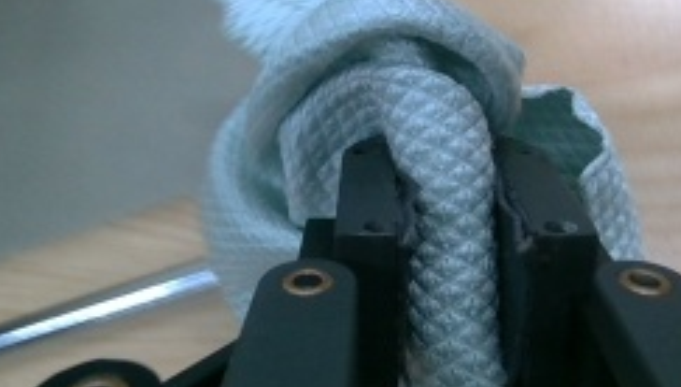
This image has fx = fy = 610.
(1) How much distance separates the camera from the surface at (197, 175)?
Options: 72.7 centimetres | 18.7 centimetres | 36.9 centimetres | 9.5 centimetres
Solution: 18.7 centimetres
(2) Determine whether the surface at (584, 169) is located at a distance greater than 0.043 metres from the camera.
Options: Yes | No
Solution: Yes
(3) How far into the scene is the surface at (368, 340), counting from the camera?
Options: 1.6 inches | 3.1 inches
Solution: 3.1 inches
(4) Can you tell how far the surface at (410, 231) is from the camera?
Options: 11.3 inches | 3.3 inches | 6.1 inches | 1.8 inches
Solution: 3.3 inches
